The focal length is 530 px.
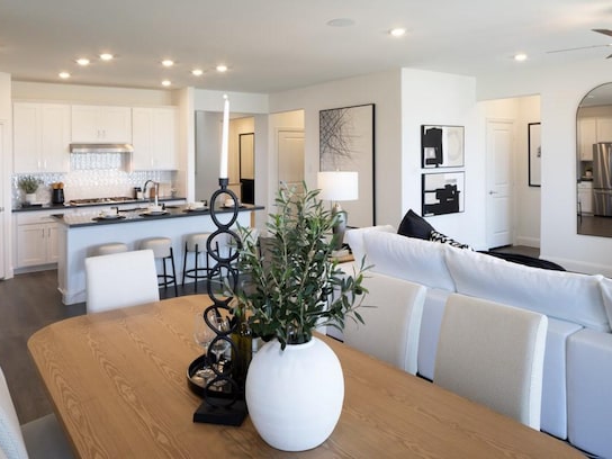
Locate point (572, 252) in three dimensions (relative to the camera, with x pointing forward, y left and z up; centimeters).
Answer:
(719, -361, -31)

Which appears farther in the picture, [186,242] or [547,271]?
[186,242]

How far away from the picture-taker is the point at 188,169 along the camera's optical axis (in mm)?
8406

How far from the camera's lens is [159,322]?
239cm

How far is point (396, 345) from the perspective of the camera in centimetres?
219

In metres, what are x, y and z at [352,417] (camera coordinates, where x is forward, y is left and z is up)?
(1.53, -0.14, -0.55)

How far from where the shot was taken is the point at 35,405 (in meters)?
3.21

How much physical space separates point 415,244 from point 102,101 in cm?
641

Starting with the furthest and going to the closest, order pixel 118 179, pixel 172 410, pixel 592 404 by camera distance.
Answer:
pixel 118 179 > pixel 592 404 > pixel 172 410

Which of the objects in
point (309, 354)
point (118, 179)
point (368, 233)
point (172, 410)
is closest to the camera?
point (309, 354)

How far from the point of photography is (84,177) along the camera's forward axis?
8.00m

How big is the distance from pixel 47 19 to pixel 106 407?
406 cm

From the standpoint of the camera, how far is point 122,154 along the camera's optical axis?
833cm

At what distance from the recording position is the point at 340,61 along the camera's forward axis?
6379 millimetres

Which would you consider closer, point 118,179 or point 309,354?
point 309,354

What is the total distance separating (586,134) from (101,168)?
22.8 ft

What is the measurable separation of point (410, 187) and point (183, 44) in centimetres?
342

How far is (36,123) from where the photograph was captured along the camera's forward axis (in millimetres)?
7253

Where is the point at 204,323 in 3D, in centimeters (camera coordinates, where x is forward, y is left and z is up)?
(190, 37, -34)

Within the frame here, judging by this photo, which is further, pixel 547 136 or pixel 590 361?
pixel 547 136

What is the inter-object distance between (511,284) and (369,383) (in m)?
1.43

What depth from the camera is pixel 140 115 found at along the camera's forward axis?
8198 millimetres

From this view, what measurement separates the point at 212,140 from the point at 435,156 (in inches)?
213
